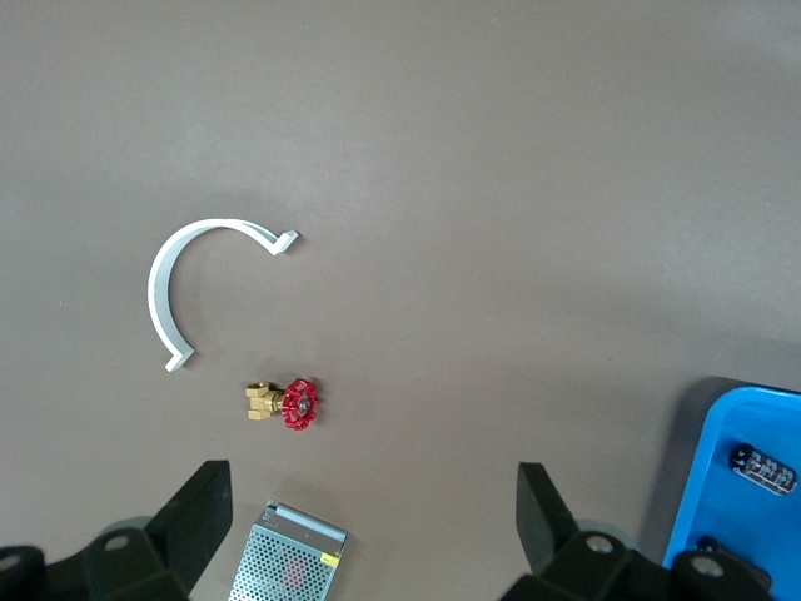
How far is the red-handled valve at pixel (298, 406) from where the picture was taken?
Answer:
about 47.9 centimeters
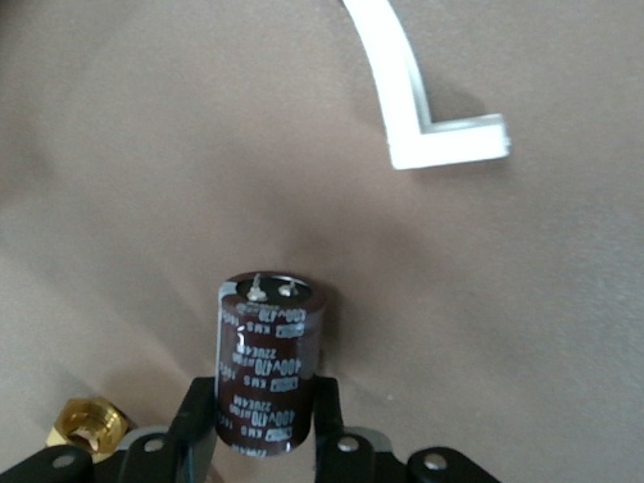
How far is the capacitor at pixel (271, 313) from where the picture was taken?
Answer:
about 13.4 centimeters
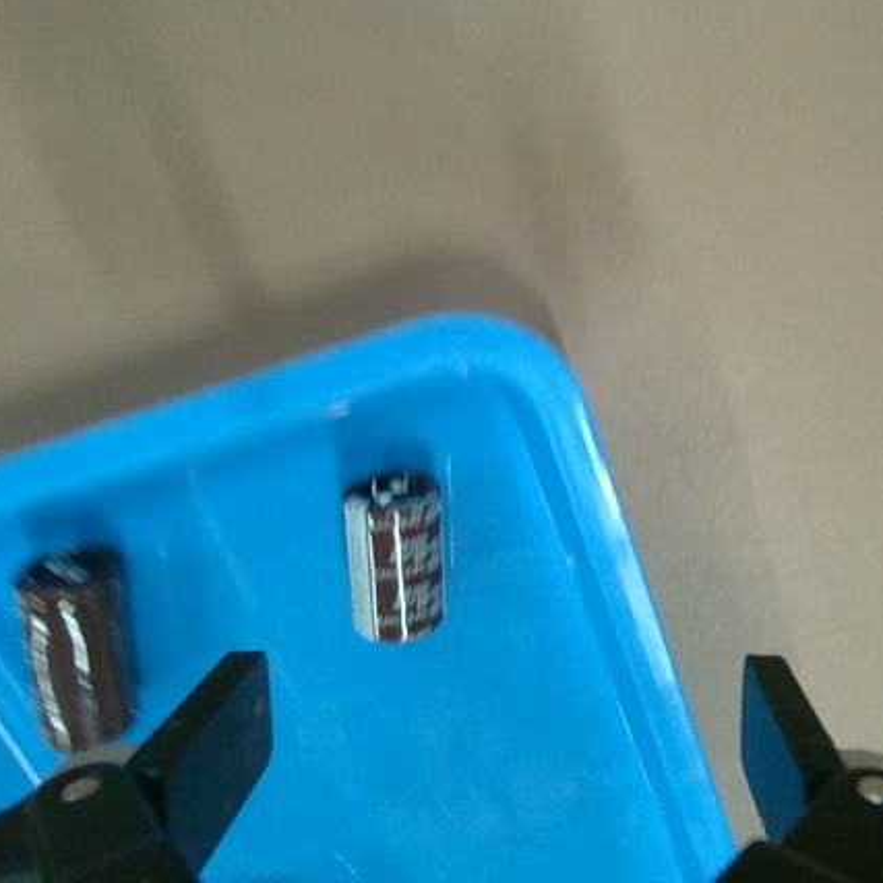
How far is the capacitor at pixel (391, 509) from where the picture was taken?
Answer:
about 24.2 centimeters
